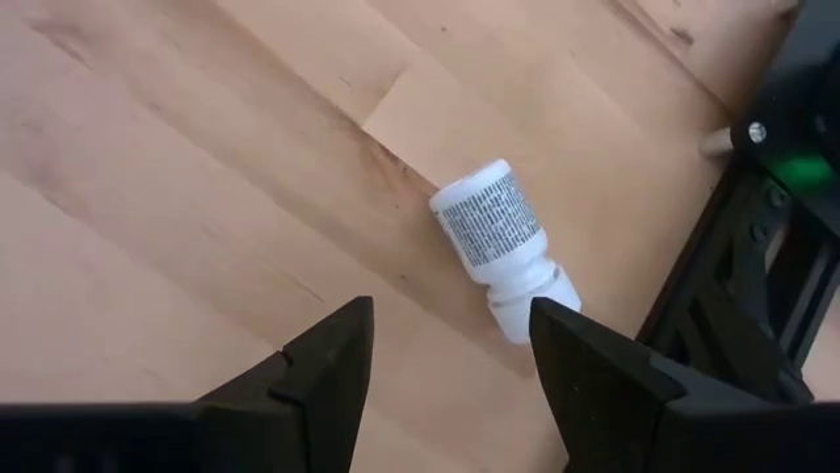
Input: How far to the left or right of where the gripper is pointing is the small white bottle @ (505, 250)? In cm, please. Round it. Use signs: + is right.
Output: +2
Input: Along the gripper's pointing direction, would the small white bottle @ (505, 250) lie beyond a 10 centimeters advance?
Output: no
